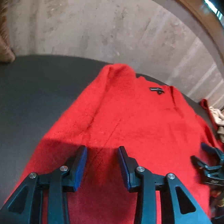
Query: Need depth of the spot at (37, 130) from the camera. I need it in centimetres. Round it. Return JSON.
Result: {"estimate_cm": 12}
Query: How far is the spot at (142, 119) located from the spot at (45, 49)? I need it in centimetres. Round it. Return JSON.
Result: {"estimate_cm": 34}
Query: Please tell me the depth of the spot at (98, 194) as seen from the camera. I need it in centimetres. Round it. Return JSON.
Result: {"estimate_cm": 8}
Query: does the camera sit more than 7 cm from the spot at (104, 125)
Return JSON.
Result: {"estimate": true}
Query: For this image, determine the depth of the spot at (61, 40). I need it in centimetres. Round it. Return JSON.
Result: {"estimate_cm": 23}
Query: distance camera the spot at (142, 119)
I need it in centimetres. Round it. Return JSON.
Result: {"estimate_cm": 16}
